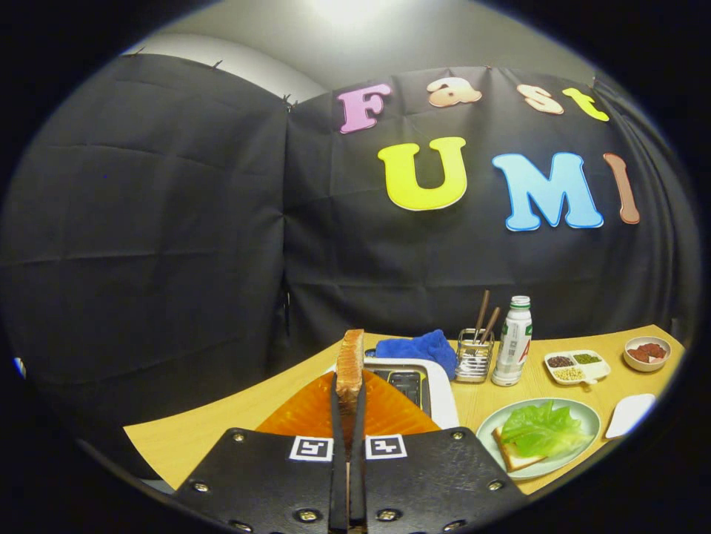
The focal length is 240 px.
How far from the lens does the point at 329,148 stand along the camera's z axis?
953 millimetres

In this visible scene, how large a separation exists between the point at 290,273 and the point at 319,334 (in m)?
0.331

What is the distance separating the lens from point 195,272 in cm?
67.7

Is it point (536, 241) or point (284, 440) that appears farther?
point (536, 241)

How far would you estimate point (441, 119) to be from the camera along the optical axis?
0.741 m

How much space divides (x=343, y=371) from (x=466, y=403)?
1.191 feet

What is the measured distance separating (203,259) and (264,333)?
1.432ft

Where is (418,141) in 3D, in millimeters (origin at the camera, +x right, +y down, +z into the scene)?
(242, -550, 787)

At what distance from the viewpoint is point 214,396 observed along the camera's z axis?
0.673 meters

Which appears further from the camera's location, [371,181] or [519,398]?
[371,181]

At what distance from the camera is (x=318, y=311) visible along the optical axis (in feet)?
3.254

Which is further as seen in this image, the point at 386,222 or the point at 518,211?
the point at 386,222

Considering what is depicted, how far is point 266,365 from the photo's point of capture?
925 mm

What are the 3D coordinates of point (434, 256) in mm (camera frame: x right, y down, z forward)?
(261, -42, 776)

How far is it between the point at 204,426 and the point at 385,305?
28.29 inches

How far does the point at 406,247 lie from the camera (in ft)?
2.688

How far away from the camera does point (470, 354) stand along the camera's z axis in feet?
1.445
